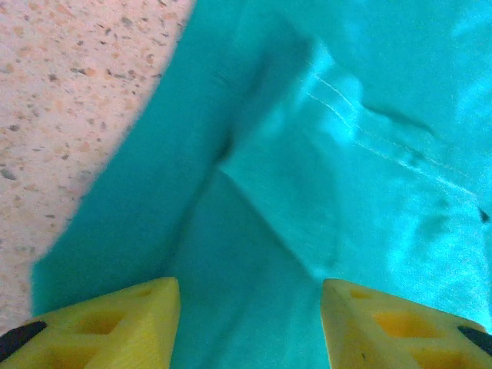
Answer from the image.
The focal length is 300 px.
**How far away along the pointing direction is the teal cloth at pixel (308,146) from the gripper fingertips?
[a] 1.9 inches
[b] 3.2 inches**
[a]

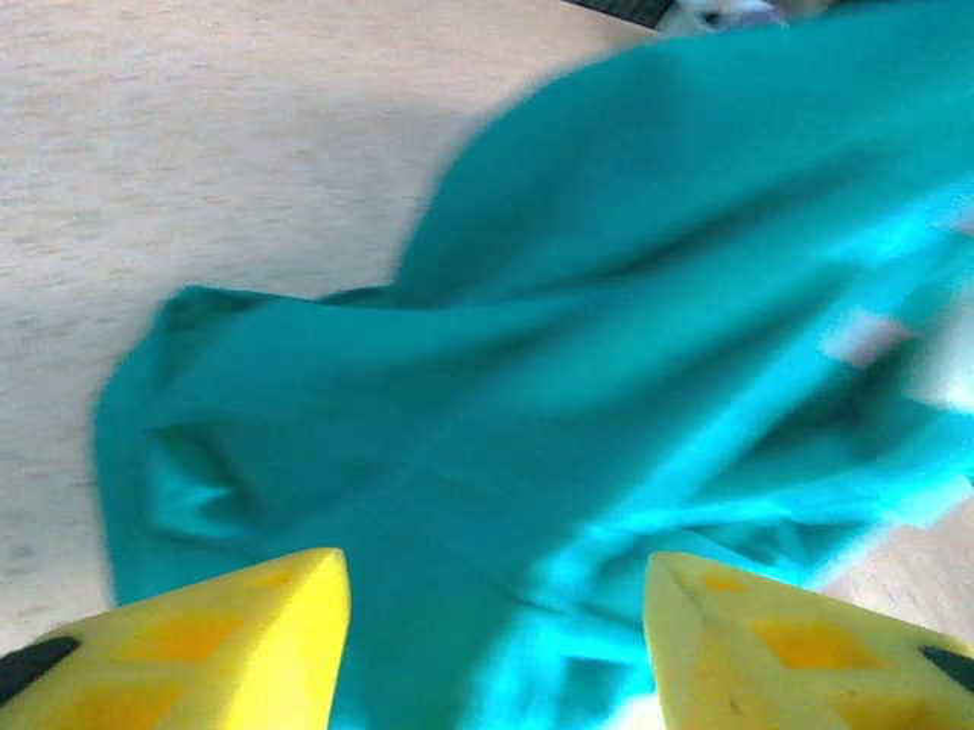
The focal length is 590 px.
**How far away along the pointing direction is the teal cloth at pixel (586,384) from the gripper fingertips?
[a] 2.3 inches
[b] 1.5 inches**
[b]

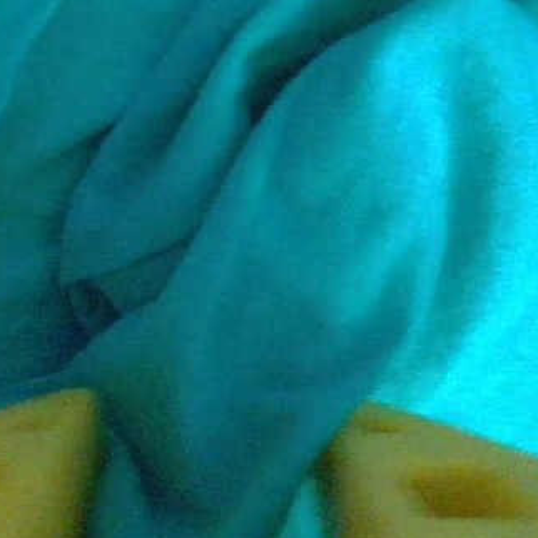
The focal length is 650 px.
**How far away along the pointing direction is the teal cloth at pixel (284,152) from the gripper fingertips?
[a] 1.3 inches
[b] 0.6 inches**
[b]

